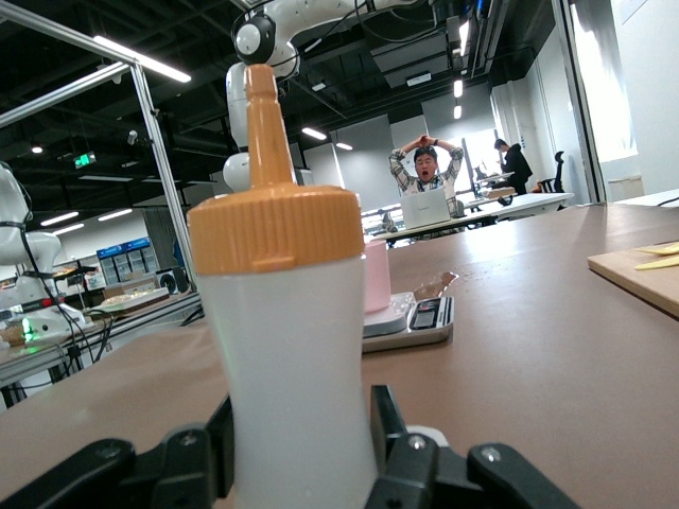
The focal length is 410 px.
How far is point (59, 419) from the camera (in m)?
0.510
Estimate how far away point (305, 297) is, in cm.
10.0
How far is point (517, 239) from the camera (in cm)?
111.5
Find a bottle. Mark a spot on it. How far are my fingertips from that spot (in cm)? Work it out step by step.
Where the fingertips would meet: pixel (315, 405), depth ≈ 16.4 cm
Bottle: pixel (277, 246), depth ≈ 9.7 cm
Forward = object depth - fingertip depth = 9.7 - 16.4 = -6.7 cm
Right of the fingertips ≈ -0.4 cm
Down from the fingertips ≈ -6.2 cm
Total distance = √(forward² + right² + down²) = √((-6.7)² + (-0.4)² + (-6.2)²) = 9.1 cm
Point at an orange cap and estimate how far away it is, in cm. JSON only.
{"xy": [281, 225], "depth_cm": 9.8}
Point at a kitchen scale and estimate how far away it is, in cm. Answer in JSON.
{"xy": [408, 322], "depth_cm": 49.5}
